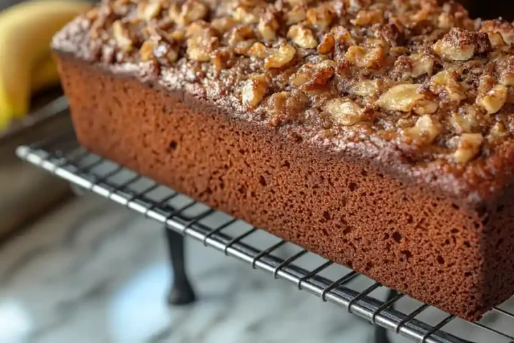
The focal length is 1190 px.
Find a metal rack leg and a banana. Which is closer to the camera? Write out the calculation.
Metal rack leg: pixel (179, 271), depth ≈ 49.9 cm
Banana: pixel (13, 57), depth ≈ 55.3 cm
Compare the depths: 49.9 < 55.3
Closer to the camera: metal rack leg
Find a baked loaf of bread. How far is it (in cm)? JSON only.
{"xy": [354, 123], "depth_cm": 42.5}
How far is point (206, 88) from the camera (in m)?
0.47
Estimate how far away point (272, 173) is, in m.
0.46
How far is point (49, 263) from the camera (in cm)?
52.8
